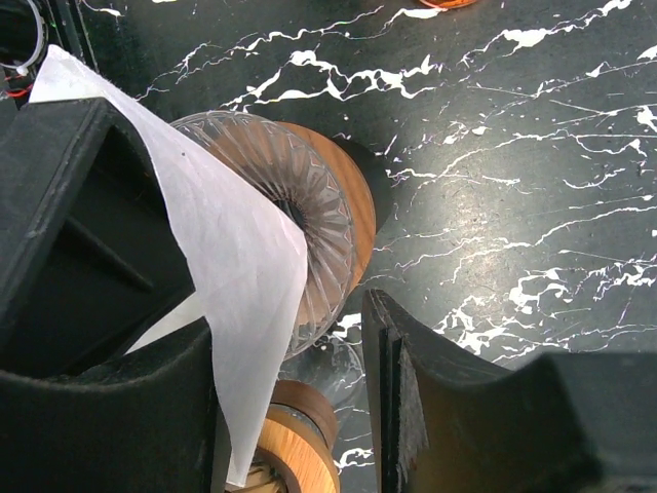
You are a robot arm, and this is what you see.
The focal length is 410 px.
Which way, and how far, should the hand shift sideways to be centered on the filter seen at (241, 289)?
=> That's 0.6 inches left.
